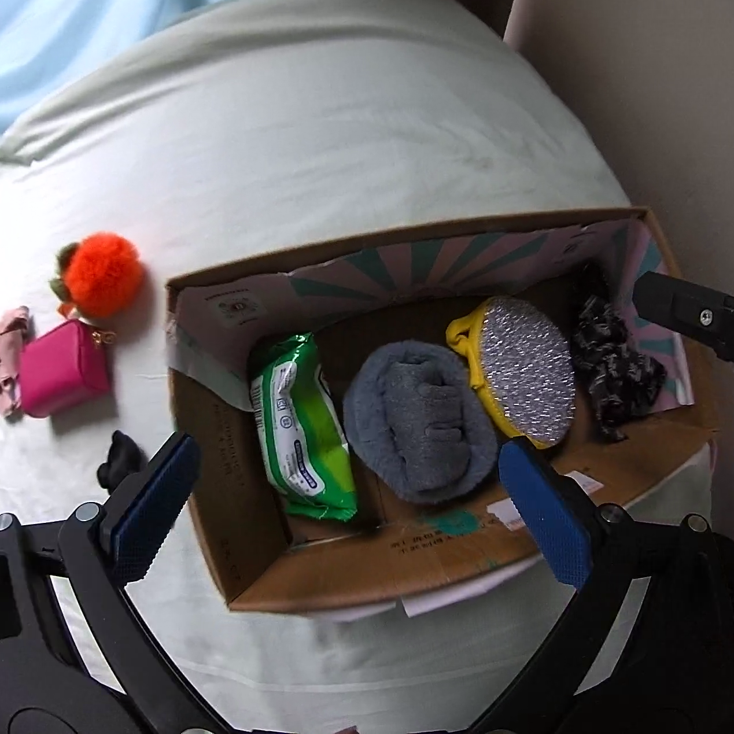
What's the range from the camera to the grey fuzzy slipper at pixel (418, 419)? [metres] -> About 0.172m from the camera.
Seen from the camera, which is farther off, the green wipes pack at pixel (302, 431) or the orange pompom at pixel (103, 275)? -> The orange pompom is deeper.
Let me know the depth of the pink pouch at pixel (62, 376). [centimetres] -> Looks like 21.2cm.
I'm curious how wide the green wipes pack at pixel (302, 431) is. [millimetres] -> I'd estimate 47mm.
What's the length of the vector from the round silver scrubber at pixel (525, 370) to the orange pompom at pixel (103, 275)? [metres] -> Close to 0.300m.
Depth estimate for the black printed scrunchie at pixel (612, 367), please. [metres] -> It's 0.194m away.
